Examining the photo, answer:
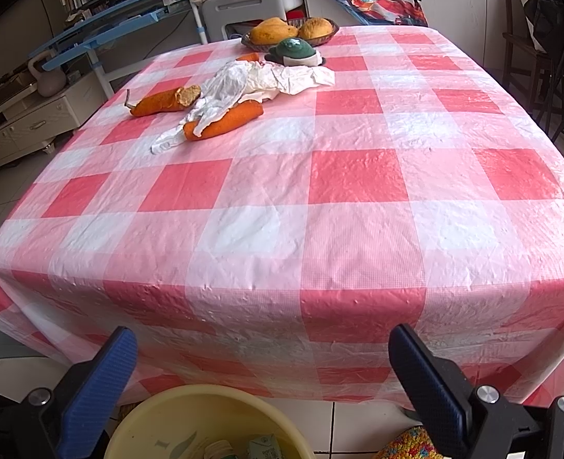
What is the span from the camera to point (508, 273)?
119 millimetres

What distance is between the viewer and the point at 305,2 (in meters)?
1.010

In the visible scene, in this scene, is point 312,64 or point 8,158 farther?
point 8,158

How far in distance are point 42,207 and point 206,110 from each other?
17.2cm

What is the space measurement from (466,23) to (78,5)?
1.717 meters

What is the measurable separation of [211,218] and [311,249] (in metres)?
0.062

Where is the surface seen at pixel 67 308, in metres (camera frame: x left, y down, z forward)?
(0.161, 0.058, 0.196)

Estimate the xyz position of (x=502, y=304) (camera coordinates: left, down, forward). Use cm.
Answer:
(-10.5, 3.4, 12.2)

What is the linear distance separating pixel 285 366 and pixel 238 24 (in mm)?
1274

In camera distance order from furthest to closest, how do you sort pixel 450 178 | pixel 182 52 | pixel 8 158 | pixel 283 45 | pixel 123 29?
pixel 8 158
pixel 123 29
pixel 182 52
pixel 283 45
pixel 450 178

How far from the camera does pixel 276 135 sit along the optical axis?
0.754 ft

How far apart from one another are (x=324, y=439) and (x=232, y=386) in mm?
240

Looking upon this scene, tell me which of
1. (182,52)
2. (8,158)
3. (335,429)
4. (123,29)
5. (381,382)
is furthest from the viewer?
(8,158)

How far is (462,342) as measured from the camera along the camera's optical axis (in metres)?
0.154

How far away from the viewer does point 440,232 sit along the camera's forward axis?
14.2 cm

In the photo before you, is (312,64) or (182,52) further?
(182,52)

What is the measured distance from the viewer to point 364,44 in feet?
1.217

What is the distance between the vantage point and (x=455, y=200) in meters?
0.155

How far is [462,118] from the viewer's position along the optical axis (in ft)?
0.698

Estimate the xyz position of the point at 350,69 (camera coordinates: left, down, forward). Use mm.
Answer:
(-76, -173, 310)

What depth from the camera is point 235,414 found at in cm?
33.6

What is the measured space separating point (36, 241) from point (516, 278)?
12.01 inches

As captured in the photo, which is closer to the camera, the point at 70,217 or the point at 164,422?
the point at 70,217
